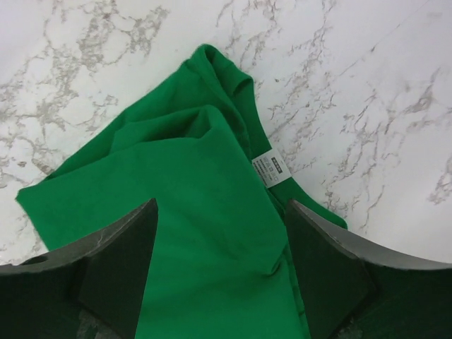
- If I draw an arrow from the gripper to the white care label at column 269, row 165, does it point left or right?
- Right
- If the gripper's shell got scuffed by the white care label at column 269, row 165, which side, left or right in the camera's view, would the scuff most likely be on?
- Right
